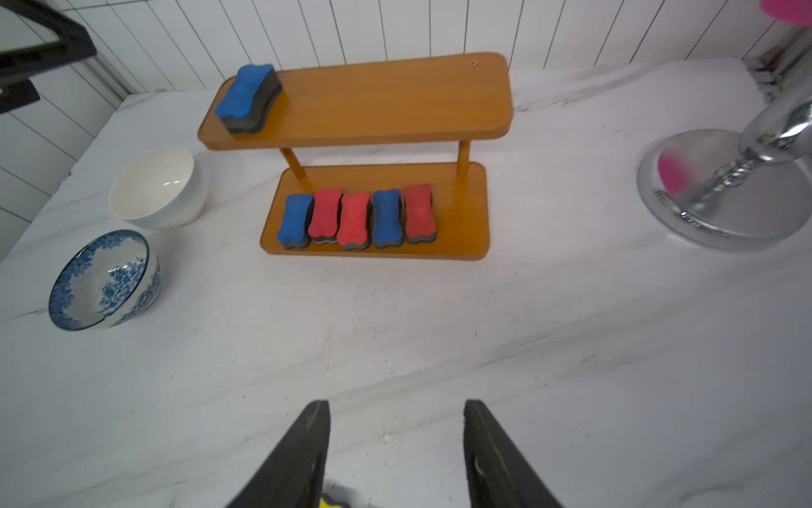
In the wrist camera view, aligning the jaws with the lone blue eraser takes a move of 13.9 cm left and 9.2 cm up.
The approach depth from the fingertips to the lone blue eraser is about 23.4 cm.
